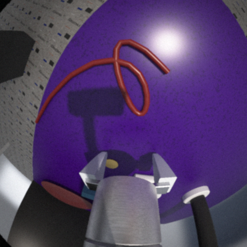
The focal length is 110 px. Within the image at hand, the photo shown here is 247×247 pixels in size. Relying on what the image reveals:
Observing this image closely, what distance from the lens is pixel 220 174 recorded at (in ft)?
0.62

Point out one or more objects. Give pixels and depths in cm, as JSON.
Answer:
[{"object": "cube", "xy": [88, 193], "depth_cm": 20.0}, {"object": "coin", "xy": [111, 164], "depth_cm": 17.9}, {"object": "plate", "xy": [67, 194], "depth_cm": 30.6}]

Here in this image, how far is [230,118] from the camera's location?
0.11 meters

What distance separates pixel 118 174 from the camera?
0.646ft

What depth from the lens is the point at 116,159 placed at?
0.17m

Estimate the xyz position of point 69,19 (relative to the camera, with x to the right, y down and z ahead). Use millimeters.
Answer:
(-507, -890, 560)

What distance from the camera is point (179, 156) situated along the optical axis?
0.525 ft

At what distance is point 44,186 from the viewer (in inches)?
11.83

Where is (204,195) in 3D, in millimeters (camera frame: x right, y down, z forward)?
(231, 217, 208)

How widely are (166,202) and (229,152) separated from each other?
9.81 inches

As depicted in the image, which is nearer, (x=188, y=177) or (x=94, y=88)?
(x=94, y=88)

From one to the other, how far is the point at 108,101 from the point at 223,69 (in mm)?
156

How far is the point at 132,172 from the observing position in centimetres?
18.9

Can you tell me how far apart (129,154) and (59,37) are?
112.0 cm

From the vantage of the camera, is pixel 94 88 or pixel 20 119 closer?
pixel 94 88

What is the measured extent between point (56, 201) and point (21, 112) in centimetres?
143.8

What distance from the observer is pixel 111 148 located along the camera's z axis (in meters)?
0.16

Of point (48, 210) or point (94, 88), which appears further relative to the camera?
point (48, 210)
